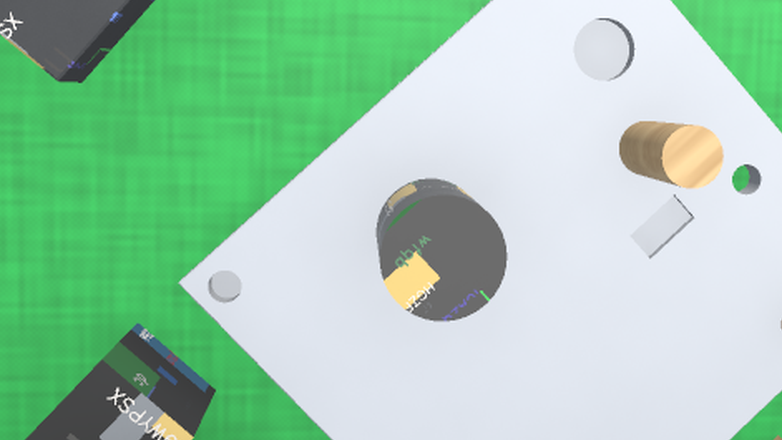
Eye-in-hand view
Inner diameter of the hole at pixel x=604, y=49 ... 2.3 centimetres
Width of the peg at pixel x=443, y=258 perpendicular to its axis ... 3.9 centimetres
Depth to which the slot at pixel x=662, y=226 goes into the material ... 0.3 centimetres
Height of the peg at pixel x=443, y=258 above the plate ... 5.7 centimetres
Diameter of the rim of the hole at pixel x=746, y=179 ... 1.2 centimetres
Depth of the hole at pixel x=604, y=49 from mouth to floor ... 0.7 centimetres
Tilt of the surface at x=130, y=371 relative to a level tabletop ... 89°
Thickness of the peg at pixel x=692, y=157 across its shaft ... 2.1 centimetres
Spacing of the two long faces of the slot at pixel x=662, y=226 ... 1.2 centimetres
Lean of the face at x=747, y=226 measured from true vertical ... 90°
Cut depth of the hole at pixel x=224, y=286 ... 0.8 centimetres
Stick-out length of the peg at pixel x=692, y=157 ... 5.1 centimetres
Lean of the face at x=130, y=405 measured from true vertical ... 90°
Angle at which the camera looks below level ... 82°
